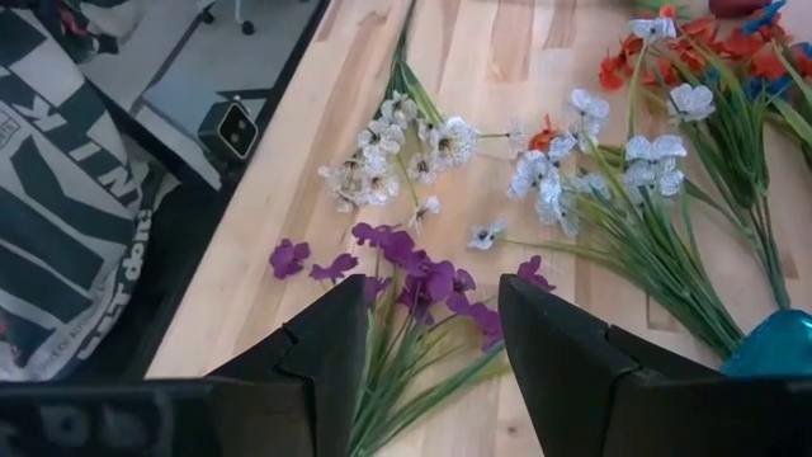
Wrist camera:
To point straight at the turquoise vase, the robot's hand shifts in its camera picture down.
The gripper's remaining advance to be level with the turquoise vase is 33 mm.
